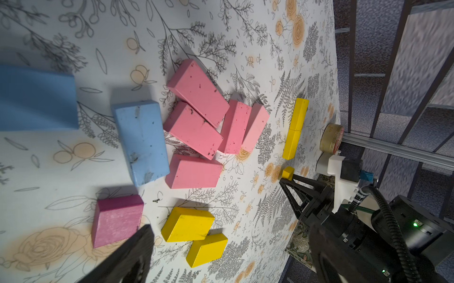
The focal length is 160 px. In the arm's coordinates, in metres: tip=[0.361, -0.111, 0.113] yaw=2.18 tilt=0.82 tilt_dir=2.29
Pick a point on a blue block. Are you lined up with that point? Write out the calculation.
Blue block: at (48, 97)
Spot straight below the gripper: (167, 177)
Error right in the image ≈ -0.053 m
Error up in the image ≈ 0.072 m
Image right, in the arm's axes = (cos(yaw), sin(yaw)) = (cos(2.18), sin(2.18)) = (-0.572, 0.820)
Image up, in the arm's axes = (-sin(yaw), cos(yaw)) = (-0.820, -0.572)
Move = error right × image right + error up × image up = -0.053 × (-0.572, 0.820) + 0.072 × (-0.820, -0.572) = (-0.029, -0.085) m
New position = tip + move = (0.361, -0.111) + (-0.029, -0.085) = (0.332, -0.196) m
Distance to move = √((-0.029)² + (-0.085)²) = 0.090 m
Lined up (within 0.02 m)? 0.090 ≥ 0.02, so no
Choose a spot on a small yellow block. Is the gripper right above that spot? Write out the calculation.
Small yellow block: at (301, 103)
Spot straight below the gripper: (167, 177)
Error right in the image ≈ 0.274 m
Error up in the image ≈ 0.027 m
Image right, in the arm's axes = (cos(yaw), sin(yaw)) = (cos(2.18), sin(2.18)) = (-0.572, 0.820)
Image up, in the arm's axes = (-sin(yaw), cos(yaw)) = (-0.820, -0.572)
Move = error right × image right + error up × image up = 0.274 × (-0.572, 0.820) + 0.027 × (-0.820, -0.572) = (-0.179, 0.209) m
New position = tip + move = (0.361, -0.111) + (-0.179, 0.209) = (0.182, 0.098) m
Distance to move = √((-0.179)² + 0.209²) = 0.275 m
Lined up (within 0.02 m)? 0.275 ≥ 0.02, so no
